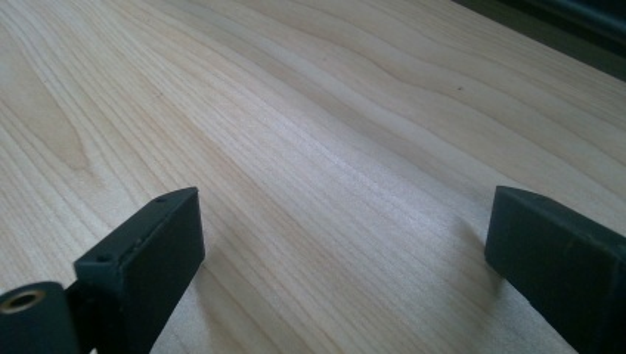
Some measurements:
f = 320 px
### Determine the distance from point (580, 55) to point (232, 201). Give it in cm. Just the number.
14.2

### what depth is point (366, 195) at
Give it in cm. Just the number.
10.4

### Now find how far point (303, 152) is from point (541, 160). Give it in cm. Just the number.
8.1

